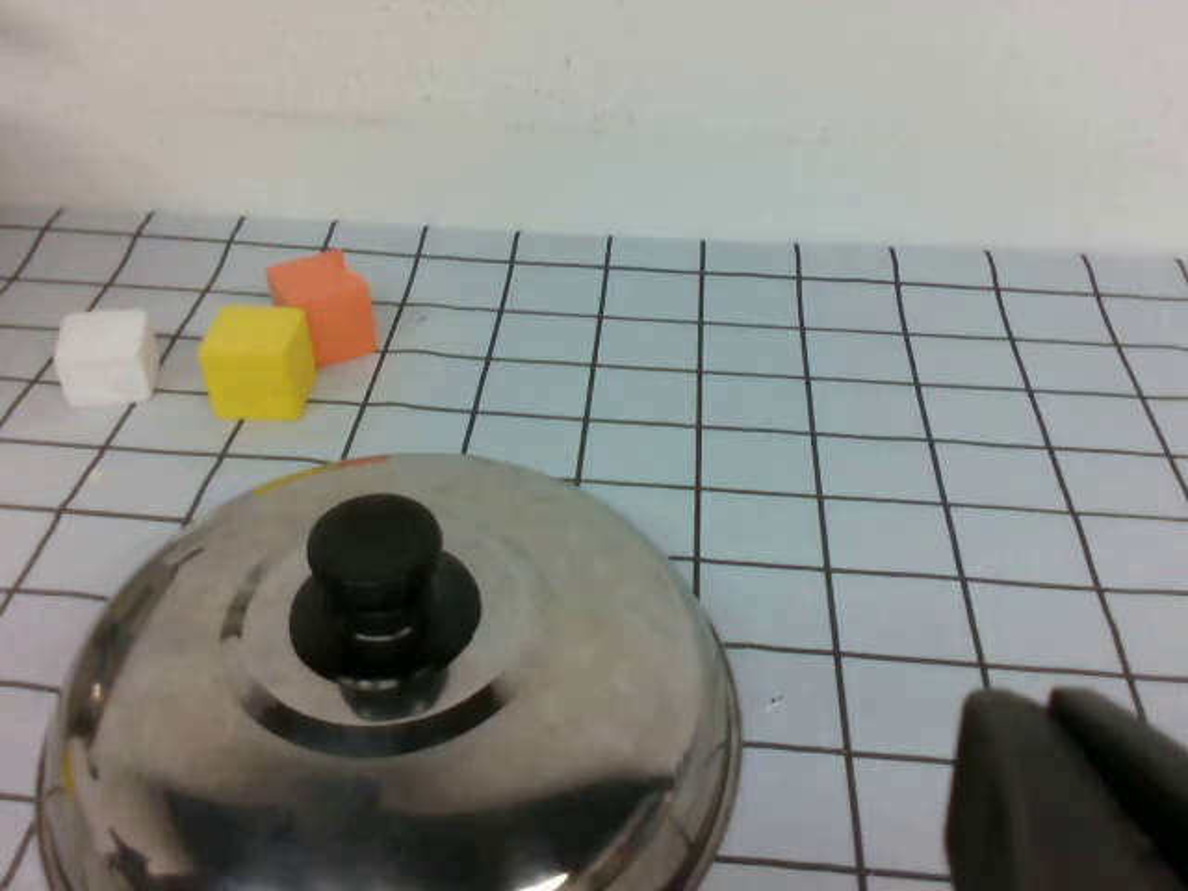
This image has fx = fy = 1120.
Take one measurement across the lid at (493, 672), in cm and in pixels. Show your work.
True size ≈ 20.6 cm
Edge pixels: (73, 671), (727, 673)
Size in pixels = √((727 - 73)² + (673 - 671)²) = 654 px
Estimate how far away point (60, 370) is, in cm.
47.4
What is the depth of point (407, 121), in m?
0.567
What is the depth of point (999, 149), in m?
0.565
